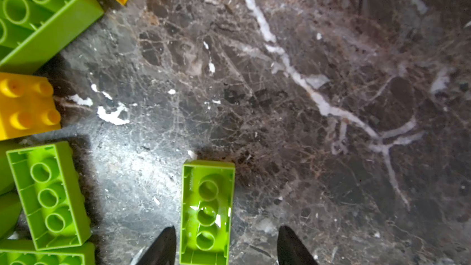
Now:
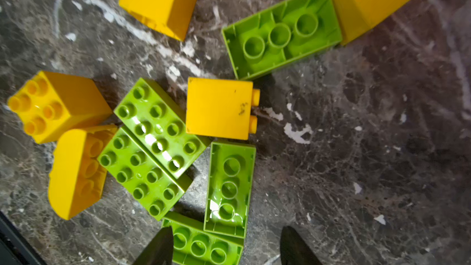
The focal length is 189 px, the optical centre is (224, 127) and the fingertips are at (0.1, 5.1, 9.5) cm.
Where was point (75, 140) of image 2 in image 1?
out of view
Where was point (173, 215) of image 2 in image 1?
[8, 243]
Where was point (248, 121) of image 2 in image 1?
[0, 117]
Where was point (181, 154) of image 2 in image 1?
out of view
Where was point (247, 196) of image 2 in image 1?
[75, 198]
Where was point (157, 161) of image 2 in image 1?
out of view
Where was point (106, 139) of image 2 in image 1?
out of view
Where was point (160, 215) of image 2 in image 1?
out of view
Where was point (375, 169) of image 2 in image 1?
[203, 130]
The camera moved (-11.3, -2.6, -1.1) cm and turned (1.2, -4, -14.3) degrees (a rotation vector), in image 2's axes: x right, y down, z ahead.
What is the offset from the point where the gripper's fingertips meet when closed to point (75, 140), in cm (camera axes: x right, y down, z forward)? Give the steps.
In image 1: out of view, so can't triangulate
Depth ~ 12.6 cm
Right of the camera = (x - centre x) * depth / focal length = (75 - 224) * 12.6 / 189 = -9.9 cm
Down from the camera = (y - centre y) * depth / focal length = (140 - 127) * 12.6 / 189 = 0.9 cm
From the fingertips = (right, down, depth) - fingertips = (-9.9, 0.9, 12.6) - (0.1, 5.1, 9.5) = (-10.0, -4.2, 3.1) cm
Would the fingertips close on that exact spot? no
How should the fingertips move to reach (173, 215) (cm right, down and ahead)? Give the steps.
In image 1: (8, 243)
Lens distortion: small
With the camera's turn undone = (8, 243) rotated by (-1.2, 4, 14.3) degrees = (14, 187)
Shift in x = 14 - 173 = -159 px
Pixels from centre = 14 - 224 = -210 px
Depth = (focal length * move right - pixels from centre * move ahead) / shift = (189 * (-11.3) - (-210) * (-1.1)) / (-159) = (-2135.7 - 231) / (-159) = -2366.7 / (-159) = 14.9 cm
Right of the camera ~ -4.1 cm
Down from the camera ~ 6.5 cm
From the fingertips = (right, down, depth) - fingertips = (-4.1, 6.5, 14.9) - (0.1, 5.1, 9.5) = (-4.2, 1.4, 5.4) cm
Would the fingertips close on that exact spot? no
